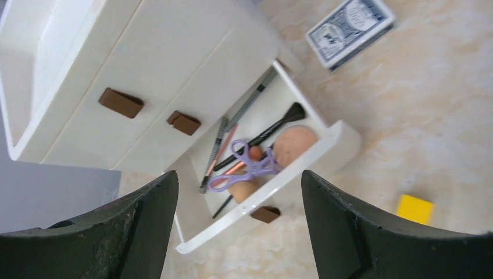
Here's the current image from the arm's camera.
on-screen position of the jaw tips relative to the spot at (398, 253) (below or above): above
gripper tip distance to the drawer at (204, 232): 8 in
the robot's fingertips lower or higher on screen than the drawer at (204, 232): higher
